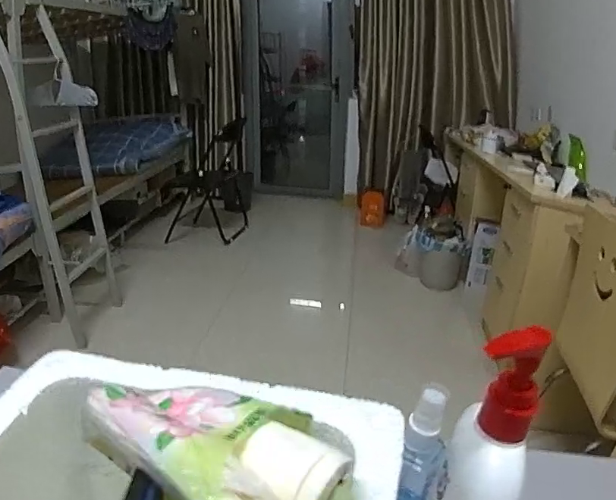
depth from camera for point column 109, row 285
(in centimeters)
Depth: 203.3cm.
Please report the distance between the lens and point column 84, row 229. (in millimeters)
It's about 2428mm away.
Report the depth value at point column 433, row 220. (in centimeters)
Somewhere near 253.5cm.
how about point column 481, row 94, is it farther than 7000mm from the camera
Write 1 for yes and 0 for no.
0
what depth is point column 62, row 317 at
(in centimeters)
Approximately 191.8cm.
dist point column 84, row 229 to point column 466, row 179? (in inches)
Just about 86.3in.
